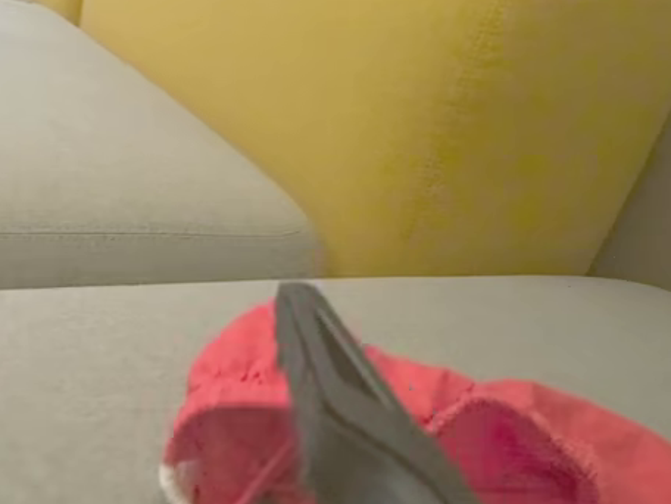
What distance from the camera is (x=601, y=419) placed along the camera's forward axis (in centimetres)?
32.8

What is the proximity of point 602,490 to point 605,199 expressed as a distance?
654 mm

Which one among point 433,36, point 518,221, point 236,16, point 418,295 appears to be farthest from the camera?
point 236,16

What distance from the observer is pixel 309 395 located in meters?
0.09

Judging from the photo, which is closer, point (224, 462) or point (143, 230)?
point (224, 462)

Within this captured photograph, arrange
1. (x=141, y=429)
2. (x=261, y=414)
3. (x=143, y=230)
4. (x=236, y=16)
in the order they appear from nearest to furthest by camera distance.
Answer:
(x=261, y=414) < (x=141, y=429) < (x=143, y=230) < (x=236, y=16)

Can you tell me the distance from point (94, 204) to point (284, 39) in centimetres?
38.3

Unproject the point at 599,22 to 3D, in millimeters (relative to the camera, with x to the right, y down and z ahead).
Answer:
(233, -209, 738)

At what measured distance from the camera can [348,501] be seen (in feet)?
0.28

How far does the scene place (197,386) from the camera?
0.27 metres

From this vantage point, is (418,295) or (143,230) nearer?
(418,295)

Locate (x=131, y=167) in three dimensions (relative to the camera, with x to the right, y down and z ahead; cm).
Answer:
(-19.2, -8.2, 67.4)

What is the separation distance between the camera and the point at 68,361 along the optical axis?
341mm

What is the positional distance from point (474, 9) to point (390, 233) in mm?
221

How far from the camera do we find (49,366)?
0.33 m

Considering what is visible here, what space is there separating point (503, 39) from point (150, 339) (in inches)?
18.27

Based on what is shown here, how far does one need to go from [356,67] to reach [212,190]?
0.21 m

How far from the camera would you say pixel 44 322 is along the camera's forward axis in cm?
36.7

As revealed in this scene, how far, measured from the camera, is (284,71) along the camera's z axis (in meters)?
0.88

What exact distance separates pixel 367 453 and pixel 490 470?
210 mm

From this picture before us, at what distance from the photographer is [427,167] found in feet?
2.42

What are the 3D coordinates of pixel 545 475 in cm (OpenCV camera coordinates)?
(7.1, 7.8, 28.1)

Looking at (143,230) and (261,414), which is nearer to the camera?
(261,414)
